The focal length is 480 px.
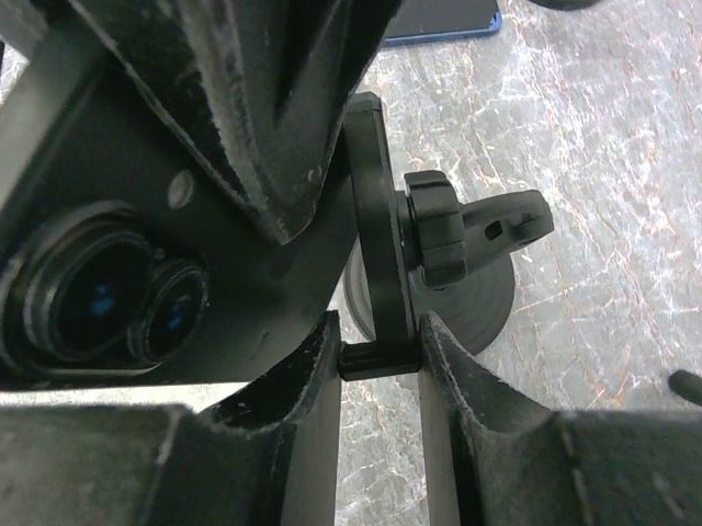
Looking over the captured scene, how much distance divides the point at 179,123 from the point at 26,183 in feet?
0.057

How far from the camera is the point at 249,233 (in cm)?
9.4

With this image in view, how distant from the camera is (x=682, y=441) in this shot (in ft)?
0.102

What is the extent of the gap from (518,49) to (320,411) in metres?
0.356

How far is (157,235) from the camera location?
0.069 m

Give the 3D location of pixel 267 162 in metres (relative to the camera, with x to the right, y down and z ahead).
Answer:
(-0.012, -0.014, 0.069)

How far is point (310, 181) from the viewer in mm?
91

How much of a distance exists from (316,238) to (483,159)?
23.9 cm

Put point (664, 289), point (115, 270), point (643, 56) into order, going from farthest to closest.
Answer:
point (643, 56) > point (664, 289) > point (115, 270)

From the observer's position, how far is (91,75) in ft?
0.163

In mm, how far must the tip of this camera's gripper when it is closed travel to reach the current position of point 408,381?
164

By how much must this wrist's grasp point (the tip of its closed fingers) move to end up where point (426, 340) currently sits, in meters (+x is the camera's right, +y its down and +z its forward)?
(0.009, 0.002, -0.034)

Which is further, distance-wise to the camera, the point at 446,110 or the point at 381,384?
the point at 446,110

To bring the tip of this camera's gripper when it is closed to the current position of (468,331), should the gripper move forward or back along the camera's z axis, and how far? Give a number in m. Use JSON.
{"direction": "forward", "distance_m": 0.155}

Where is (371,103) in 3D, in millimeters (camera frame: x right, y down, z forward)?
(6, -43, 127)

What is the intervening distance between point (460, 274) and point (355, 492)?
206mm

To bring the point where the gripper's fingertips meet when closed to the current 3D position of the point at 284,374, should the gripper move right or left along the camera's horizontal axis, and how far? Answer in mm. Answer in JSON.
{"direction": "left", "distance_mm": 22}

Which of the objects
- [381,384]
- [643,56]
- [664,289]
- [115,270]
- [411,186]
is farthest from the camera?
[643,56]

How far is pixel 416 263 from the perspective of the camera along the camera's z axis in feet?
0.416

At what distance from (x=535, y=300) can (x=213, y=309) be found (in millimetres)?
272

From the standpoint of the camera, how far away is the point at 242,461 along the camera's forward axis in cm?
4.9

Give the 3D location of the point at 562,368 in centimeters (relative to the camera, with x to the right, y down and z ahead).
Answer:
(14.2, 7.1, 30.8)

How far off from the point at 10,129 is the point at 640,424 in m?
0.060

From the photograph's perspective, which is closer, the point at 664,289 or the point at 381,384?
the point at 381,384

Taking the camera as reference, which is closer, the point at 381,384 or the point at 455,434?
the point at 455,434

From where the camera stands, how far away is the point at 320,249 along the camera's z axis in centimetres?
13.7

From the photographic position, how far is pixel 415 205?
0.405 feet
